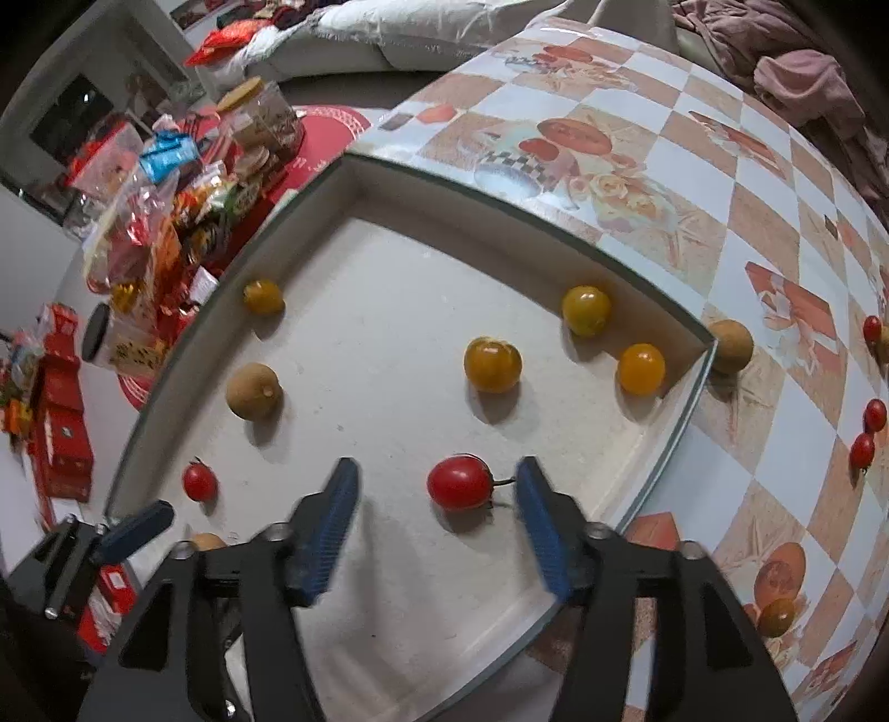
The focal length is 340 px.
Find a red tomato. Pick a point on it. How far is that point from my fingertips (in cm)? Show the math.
Where the fingertips would meet: at (438, 473), depth ≈ 12.9 cm
Red tomato: at (459, 482), depth ≈ 11.6 cm
Ahead = object depth - fingertip depth = 11.6 - 12.9 = -1.3 cm
Right of the fingertips ≈ 0.7 cm
Down from the fingertips ≈ 0.0 cm
Distance = sqrt(ahead^2 + right^2 + down^2) = sqrt((-1.3)^2 + 0.7^2 + 0.0^2) = 1.5 cm
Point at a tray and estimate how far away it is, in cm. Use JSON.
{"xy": [674, 422], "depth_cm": 9.9}
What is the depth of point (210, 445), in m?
0.16
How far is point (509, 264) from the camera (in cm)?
15.6
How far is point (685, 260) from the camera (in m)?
0.14
